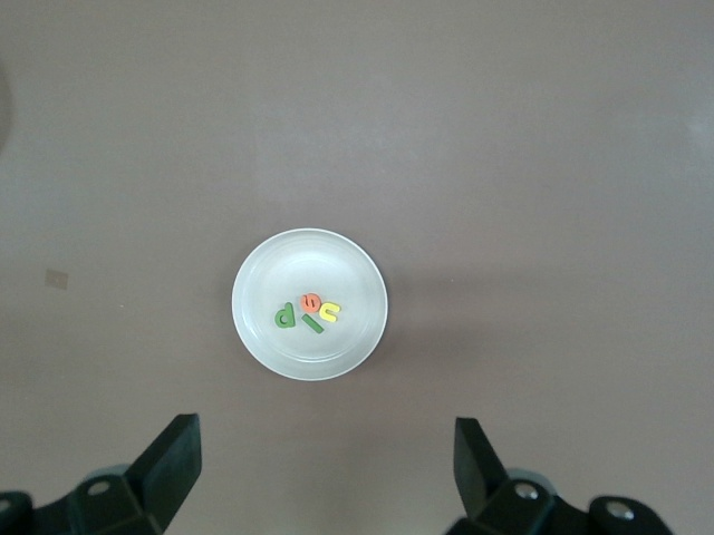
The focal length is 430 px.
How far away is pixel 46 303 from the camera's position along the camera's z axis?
0.58 meters

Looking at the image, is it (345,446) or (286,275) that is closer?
(286,275)

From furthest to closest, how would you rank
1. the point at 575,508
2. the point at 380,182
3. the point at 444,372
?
the point at 444,372 > the point at 380,182 > the point at 575,508

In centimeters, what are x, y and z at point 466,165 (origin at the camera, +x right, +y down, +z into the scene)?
(13.4, -13.0, 54.0)

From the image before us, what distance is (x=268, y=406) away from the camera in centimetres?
59.4

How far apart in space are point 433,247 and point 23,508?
0.50m

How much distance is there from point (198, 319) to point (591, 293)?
0.52m

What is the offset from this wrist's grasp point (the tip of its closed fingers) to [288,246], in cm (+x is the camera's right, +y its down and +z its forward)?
(-8.1, -8.8, 38.9)

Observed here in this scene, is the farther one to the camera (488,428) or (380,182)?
(488,428)

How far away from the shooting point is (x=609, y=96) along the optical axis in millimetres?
524

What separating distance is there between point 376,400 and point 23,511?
516mm

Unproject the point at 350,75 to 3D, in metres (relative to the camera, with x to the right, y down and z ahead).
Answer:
(-0.011, -0.238, 0.527)

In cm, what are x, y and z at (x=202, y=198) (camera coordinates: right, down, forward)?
(-20.2, -9.0, 55.3)

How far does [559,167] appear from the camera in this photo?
53.8 centimetres

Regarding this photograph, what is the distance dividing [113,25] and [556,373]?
28.35 inches

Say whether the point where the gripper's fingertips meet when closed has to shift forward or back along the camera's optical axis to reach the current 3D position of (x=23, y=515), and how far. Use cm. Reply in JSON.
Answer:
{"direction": "back", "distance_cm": 6.6}

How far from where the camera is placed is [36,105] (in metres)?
0.54

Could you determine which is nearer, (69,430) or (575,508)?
(575,508)

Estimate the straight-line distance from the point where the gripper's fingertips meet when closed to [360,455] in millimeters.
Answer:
481

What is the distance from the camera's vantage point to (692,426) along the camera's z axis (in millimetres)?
583

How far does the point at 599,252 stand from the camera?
0.55m

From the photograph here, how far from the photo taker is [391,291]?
1.857ft

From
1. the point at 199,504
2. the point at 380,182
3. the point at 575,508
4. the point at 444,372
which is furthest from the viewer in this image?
the point at 199,504

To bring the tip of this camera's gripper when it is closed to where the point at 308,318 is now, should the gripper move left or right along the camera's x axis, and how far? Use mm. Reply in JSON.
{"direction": "left", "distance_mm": 56}

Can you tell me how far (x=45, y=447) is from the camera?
611 millimetres

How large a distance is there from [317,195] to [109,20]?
0.33 meters

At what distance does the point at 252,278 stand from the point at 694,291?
0.57 metres
